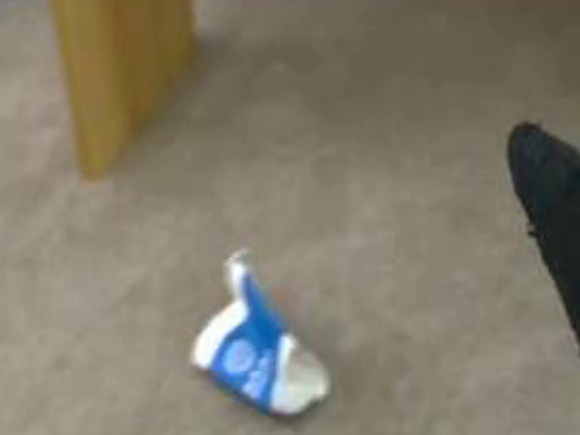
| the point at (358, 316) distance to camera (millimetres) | 684 |
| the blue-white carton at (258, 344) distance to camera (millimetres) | 614 |
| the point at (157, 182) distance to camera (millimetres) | 888 |
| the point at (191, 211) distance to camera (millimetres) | 833 |
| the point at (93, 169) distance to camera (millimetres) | 906 |
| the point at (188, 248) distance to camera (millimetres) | 783 |
